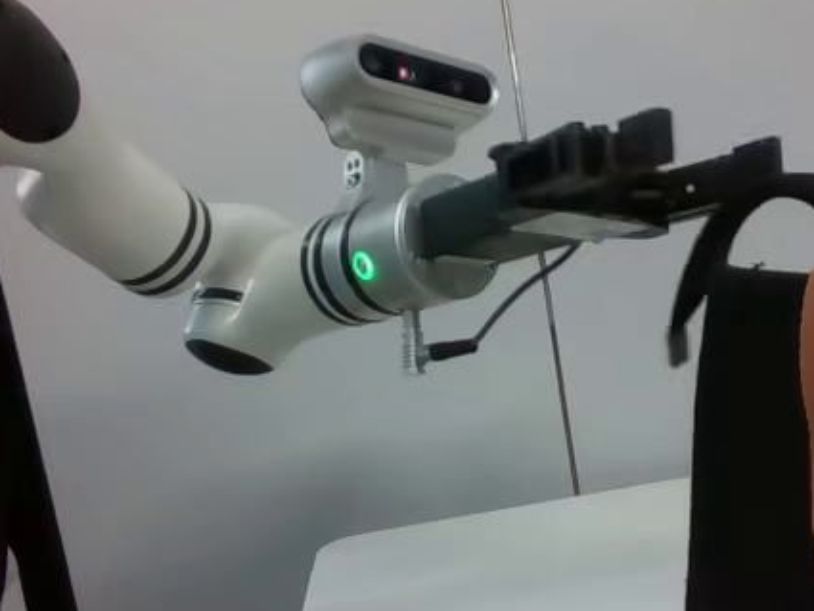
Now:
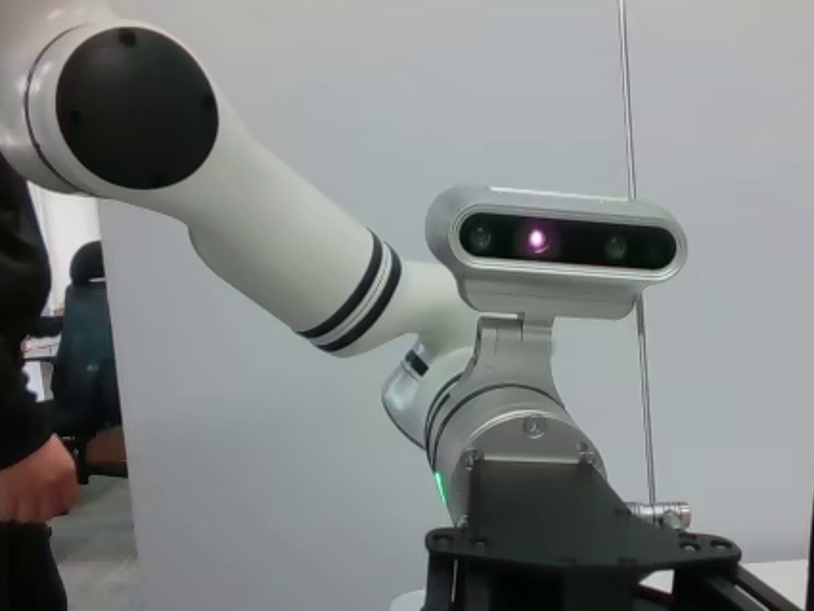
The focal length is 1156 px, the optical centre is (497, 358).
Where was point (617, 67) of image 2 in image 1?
out of view
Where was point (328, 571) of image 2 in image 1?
[253, 522]
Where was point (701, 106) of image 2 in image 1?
[581, 27]
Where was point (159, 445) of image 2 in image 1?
[69, 413]
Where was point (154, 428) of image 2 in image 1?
[61, 396]
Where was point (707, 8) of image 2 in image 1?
out of view
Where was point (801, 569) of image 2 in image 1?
hidden
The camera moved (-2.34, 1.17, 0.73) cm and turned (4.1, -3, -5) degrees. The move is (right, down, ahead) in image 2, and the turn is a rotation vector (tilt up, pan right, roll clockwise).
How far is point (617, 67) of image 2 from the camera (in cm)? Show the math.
Match in image 1: out of view, so can't triangulate
Depth ≈ 81.5 cm
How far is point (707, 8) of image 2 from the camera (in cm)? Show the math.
Match in image 1: out of view, so can't triangulate
Depth ≈ 81.0 cm
